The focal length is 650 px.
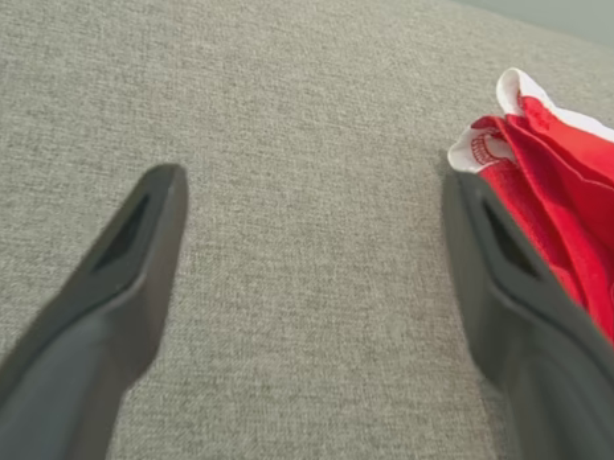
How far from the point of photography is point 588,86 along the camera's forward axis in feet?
1.252

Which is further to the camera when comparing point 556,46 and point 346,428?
point 556,46

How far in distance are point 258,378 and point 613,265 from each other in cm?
13.6

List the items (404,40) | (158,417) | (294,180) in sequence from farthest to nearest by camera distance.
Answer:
(404,40) > (294,180) > (158,417)

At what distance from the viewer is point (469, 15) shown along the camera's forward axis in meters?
0.386

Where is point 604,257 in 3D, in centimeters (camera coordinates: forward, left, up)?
(23.8, -10.7, -1.0)

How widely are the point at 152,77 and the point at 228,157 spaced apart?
0.146 ft

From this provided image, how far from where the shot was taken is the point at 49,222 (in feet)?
0.621

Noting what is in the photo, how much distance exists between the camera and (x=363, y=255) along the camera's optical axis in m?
0.229

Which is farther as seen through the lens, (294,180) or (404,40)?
(404,40)

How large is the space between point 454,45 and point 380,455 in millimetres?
237

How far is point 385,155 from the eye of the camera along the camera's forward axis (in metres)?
0.265

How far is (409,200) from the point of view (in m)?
0.255

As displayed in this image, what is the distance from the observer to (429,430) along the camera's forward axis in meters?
0.202

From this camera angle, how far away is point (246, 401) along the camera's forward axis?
0.603 feet

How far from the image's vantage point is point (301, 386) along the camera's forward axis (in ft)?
0.632

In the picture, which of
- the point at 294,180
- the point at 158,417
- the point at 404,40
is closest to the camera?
the point at 158,417

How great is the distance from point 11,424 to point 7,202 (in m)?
0.135

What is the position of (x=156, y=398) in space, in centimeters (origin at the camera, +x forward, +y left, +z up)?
(17.5, 3.9, -4.4)

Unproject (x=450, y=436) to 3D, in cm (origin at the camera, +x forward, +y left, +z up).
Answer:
(20.4, -4.3, -6.2)

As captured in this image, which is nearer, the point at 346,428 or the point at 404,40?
the point at 346,428

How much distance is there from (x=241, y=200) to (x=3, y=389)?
15.4 cm

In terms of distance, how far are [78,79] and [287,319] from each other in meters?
0.112
